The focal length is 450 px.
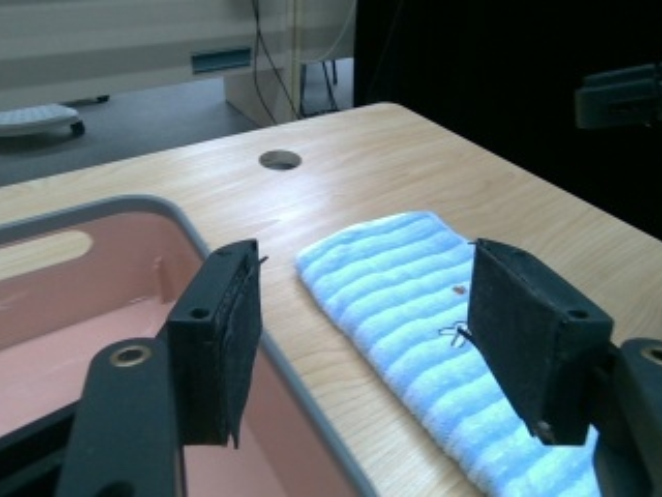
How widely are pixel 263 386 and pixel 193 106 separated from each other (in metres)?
2.02

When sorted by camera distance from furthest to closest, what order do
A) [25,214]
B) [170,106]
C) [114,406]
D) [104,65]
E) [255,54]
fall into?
[170,106] → [255,54] → [104,65] → [25,214] → [114,406]

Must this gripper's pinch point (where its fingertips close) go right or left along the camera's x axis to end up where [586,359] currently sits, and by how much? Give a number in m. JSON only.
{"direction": "right", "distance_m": 0.033}

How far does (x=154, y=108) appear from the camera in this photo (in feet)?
6.48

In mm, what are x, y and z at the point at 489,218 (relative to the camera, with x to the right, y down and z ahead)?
(161, -31, 460)

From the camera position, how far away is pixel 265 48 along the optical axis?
1.51 meters

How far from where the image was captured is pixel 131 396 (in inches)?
2.22

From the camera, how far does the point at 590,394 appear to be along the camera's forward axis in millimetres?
72

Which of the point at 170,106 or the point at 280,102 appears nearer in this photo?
the point at 280,102

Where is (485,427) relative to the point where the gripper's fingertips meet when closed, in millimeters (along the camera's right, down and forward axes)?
(81, 95, 143)

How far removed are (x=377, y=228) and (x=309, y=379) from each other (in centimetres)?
15.1

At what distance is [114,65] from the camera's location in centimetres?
129.0

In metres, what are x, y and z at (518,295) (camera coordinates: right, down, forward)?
(0.034, 0.008, 0.082)

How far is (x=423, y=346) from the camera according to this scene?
29.7cm

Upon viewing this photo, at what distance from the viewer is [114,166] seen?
487mm

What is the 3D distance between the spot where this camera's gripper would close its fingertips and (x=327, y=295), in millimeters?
226

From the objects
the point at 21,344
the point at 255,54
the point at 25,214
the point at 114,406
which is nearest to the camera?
the point at 114,406

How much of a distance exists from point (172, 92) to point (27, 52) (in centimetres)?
100.3

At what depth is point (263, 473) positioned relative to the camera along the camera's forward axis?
9.62 inches

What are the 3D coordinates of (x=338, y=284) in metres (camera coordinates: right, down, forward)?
(0.005, 0.027, 0.342)

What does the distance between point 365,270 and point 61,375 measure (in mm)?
223

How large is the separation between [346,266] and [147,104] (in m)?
1.96

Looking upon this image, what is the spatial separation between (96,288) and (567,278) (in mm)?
381

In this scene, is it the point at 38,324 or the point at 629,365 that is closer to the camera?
the point at 629,365

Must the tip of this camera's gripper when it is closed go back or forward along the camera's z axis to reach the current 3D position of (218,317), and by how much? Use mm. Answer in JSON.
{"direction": "back", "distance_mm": 42}

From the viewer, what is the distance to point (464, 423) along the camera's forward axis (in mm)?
257

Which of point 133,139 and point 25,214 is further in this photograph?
point 133,139
